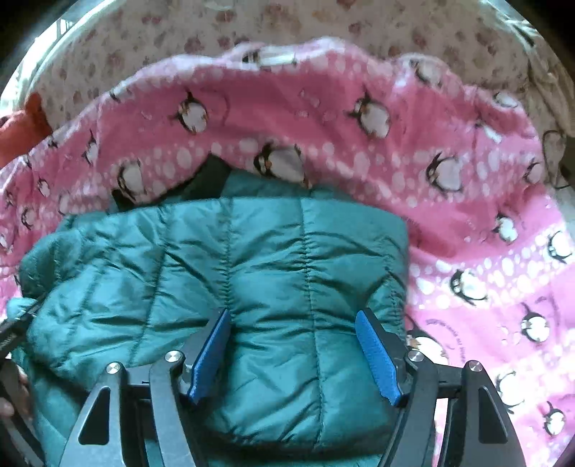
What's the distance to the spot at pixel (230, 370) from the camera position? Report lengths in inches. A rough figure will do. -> 4 inches
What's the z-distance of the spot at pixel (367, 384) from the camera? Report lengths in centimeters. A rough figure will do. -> 9 centimeters
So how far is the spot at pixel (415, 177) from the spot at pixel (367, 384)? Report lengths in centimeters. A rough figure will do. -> 21 centimeters
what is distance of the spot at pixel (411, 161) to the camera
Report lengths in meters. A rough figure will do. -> 0.20 meters
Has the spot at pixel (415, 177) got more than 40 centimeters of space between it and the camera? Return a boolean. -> false
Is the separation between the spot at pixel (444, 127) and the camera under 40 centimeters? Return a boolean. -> true
